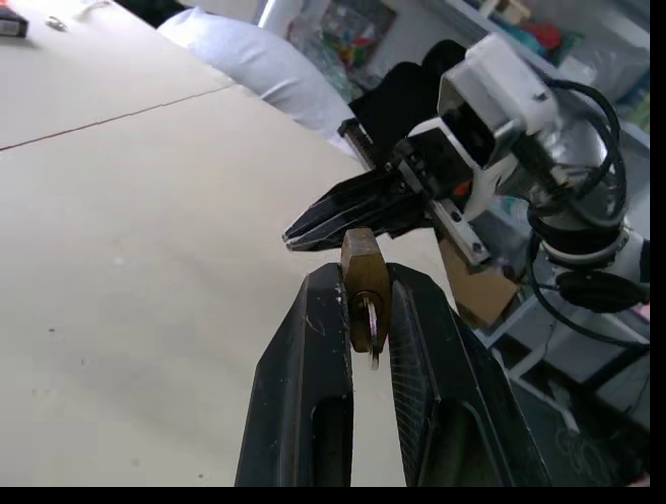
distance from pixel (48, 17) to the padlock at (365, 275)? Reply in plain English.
Pixel (48, 17) and the padlock at (365, 275) are 0.516 meters apart.
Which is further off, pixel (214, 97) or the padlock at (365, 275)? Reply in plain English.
From the camera's viewpoint, the farther of pixel (214, 97) and the padlock at (365, 275) is pixel (214, 97).
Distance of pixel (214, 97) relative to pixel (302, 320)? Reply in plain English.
Between pixel (302, 320) and pixel (214, 97), the distance is 0.521 meters.
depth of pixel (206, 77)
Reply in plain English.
The z-distance from the camera to pixel (206, 77) is 0.578 meters.
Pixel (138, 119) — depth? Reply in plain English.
The range from the camera to pixel (138, 119) is 0.368 meters.
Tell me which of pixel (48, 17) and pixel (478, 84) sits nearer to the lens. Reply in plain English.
Looking at pixel (48, 17) and pixel (478, 84), the camera sits closer to pixel (478, 84).
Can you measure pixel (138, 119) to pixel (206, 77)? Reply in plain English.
From pixel (138, 119) to pixel (206, 77) it is 0.245 meters.
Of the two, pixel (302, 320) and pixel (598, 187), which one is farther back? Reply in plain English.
Of pixel (302, 320) and pixel (598, 187), the one with the larger depth is pixel (598, 187).
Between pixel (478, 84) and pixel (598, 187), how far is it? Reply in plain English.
The Euclidean distance from pixel (598, 187) to pixel (478, 84) measures 0.143 meters.
